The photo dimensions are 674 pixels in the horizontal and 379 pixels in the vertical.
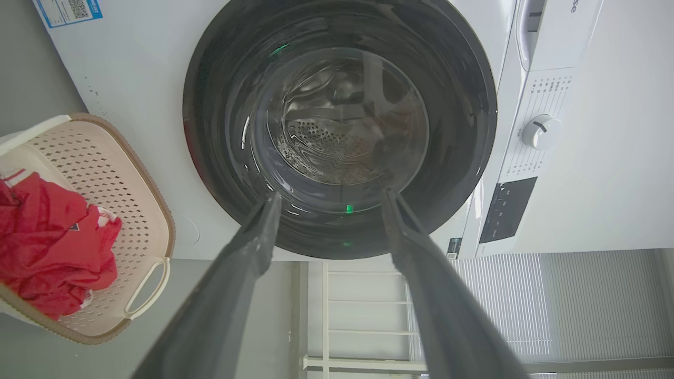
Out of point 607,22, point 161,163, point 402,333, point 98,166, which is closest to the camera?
point 607,22

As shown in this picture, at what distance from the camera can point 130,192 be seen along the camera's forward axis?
0.463 meters

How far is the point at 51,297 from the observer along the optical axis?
1.103ft

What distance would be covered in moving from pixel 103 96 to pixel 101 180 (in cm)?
14.8

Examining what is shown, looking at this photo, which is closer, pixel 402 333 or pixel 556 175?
pixel 556 175

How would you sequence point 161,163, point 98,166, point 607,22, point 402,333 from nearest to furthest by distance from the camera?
point 607,22 < point 98,166 < point 161,163 < point 402,333

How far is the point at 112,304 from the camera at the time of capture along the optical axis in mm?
409

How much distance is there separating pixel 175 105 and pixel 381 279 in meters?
1.855

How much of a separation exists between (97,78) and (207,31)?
242 mm

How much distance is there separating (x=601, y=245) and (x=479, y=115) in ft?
1.890

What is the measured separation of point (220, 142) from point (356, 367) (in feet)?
6.368

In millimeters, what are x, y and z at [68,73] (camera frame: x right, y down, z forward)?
(-475, -197, 437)

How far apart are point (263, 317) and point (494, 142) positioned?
1.321m

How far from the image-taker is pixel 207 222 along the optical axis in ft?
1.907

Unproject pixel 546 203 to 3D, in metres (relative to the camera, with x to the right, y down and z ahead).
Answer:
(0.445, 0.042, 0.533)

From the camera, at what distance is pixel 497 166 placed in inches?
18.08

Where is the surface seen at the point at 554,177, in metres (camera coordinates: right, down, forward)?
(0.432, -0.012, 0.497)

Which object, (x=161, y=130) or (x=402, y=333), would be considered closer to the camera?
(x=161, y=130)

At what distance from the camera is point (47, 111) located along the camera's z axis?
0.405 metres

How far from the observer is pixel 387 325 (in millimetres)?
1844

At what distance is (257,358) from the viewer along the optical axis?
121.0cm

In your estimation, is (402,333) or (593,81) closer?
(593,81)

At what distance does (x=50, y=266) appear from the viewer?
1.099ft
